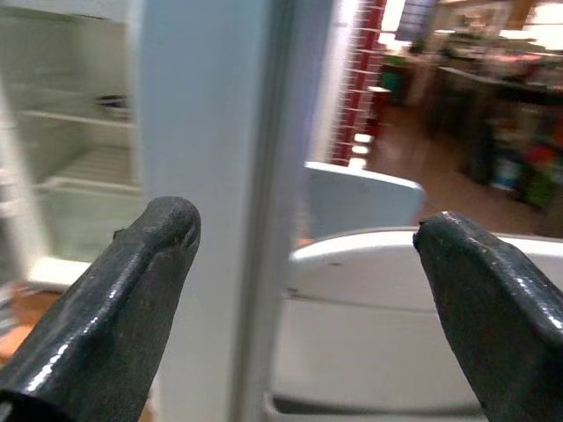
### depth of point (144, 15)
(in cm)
19.4 cm.

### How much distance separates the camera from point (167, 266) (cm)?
7.8 cm.

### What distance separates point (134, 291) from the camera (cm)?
6.4 cm.

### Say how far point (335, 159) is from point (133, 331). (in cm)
99.0 cm.

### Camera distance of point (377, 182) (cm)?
75.1 cm.

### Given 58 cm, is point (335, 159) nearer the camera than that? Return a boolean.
False

